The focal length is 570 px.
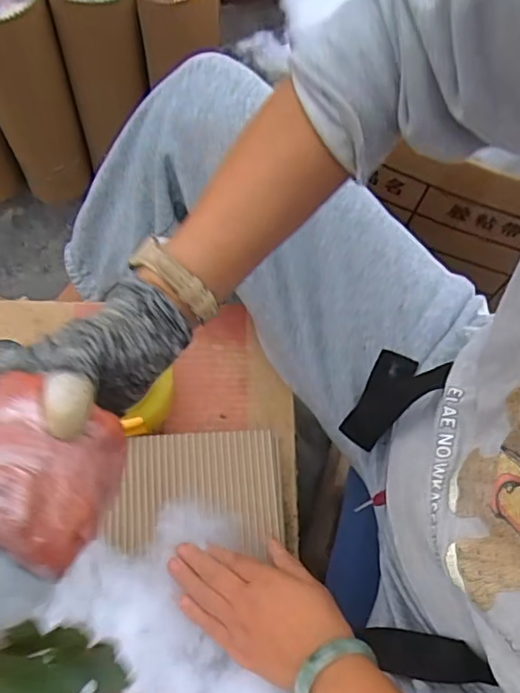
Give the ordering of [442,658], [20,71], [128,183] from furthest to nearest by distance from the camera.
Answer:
[20,71] > [128,183] > [442,658]

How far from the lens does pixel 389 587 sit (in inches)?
16.93

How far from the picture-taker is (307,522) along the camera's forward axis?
71.3cm

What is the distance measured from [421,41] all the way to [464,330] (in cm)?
23.4

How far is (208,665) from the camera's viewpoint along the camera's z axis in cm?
37.0

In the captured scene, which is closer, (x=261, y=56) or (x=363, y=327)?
(x=363, y=327)

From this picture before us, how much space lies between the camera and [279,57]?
1.977 feet

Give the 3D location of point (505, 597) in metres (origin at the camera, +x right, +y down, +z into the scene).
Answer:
(0.124, 0.129, 0.277)

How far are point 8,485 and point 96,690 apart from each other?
0.099 meters

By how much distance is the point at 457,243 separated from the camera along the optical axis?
2.287 ft

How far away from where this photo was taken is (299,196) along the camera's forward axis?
33.7cm

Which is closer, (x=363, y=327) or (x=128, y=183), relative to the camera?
(x=363, y=327)

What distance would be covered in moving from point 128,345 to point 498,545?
0.226 m

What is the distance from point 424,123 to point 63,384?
8.96 inches

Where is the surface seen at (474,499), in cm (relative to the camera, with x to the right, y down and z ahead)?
(11.8, 8.7, 31.3)

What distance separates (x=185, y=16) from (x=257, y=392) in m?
0.434

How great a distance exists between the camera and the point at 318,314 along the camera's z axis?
0.495 metres

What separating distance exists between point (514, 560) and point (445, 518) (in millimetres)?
45

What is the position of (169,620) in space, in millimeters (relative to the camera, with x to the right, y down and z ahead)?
(-66, 202, 382)

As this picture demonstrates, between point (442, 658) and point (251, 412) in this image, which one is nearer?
point (442, 658)

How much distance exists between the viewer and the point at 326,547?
2.301ft

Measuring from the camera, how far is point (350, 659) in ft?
1.102

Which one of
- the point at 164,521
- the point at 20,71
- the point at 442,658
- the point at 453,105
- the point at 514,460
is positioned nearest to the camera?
the point at 514,460
